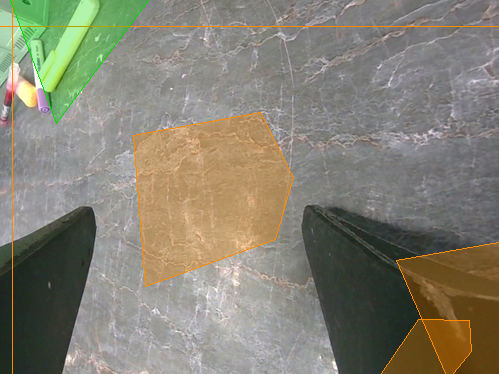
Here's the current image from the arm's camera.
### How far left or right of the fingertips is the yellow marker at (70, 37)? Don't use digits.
Thirteen centimetres to the left

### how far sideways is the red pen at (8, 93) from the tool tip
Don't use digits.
Twenty-five centimetres to the left

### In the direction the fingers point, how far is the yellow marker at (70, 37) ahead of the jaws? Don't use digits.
Twenty-five centimetres

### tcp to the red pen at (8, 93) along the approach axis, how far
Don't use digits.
Thirty centimetres

